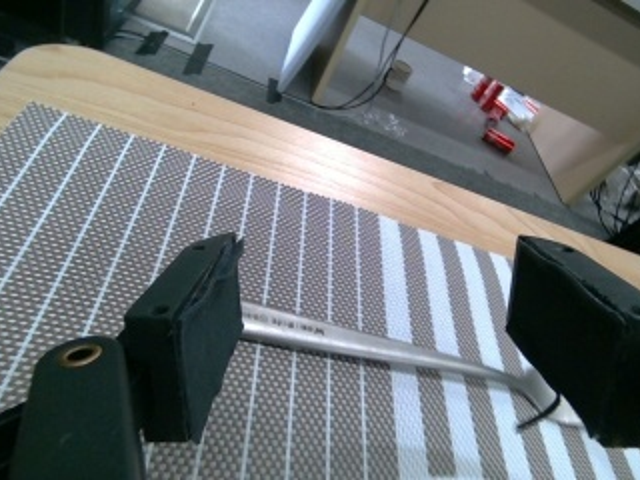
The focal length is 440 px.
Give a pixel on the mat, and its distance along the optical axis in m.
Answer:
(65,219), 0.147 m

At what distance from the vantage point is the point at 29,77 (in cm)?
18.0

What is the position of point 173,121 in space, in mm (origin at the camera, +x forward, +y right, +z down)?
(197, -66, -53)

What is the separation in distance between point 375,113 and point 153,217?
1.560m

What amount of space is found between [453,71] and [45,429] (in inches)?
96.83

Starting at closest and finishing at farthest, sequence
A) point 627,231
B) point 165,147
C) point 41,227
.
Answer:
point 41,227
point 165,147
point 627,231

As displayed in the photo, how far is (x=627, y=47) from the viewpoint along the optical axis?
130.3 centimetres

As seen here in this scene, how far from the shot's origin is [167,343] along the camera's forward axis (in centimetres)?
6.6

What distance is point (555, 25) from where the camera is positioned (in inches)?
49.61

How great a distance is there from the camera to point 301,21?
5.602 feet

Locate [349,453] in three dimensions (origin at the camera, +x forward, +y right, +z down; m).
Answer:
(0.135, 0.009, 0.067)

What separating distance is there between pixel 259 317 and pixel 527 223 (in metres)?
0.194

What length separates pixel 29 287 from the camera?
0.129m

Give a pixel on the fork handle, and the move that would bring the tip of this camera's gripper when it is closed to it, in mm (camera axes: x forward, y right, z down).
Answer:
[365, 347], offset (49, 3, 33)

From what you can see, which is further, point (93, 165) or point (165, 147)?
point (165, 147)

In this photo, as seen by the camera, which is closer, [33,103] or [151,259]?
[151,259]

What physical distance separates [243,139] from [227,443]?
136mm

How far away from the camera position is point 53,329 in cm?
12.5

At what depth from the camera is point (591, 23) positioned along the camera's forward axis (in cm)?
125.3
